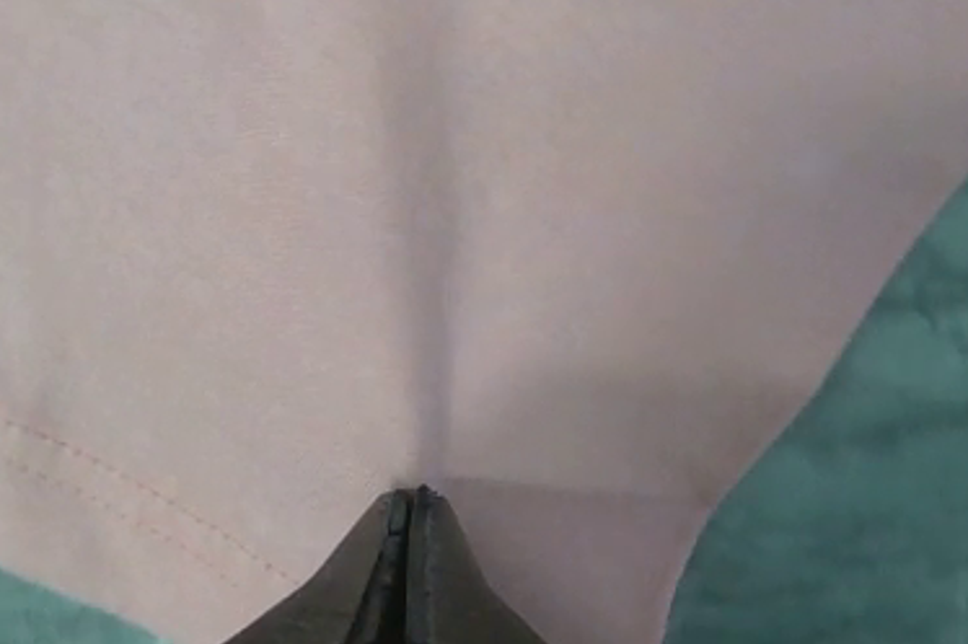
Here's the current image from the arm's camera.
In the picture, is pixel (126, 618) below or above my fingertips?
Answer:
below
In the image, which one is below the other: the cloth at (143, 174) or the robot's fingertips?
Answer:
the robot's fingertips
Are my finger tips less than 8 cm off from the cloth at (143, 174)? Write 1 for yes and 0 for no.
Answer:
1
